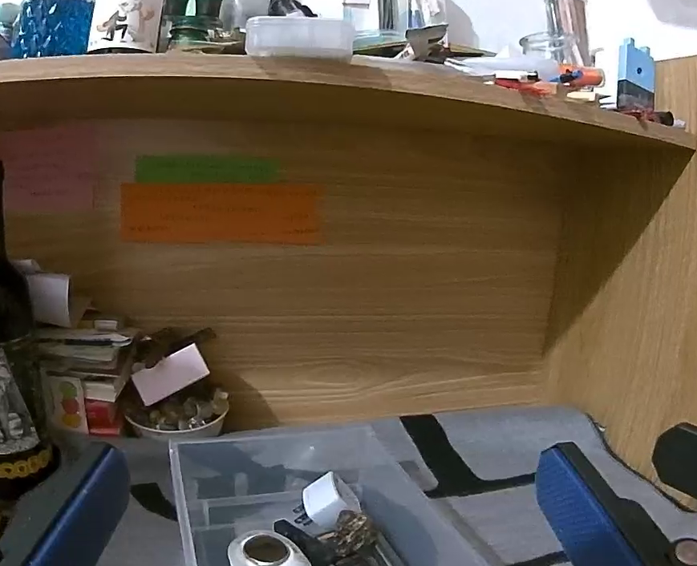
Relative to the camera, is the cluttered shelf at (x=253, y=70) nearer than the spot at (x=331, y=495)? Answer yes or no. Yes.
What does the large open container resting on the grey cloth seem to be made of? Clear plastic
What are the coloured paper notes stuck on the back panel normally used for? They are normally used for writing down reminders or short messages.
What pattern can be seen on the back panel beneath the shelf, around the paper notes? Wood grain
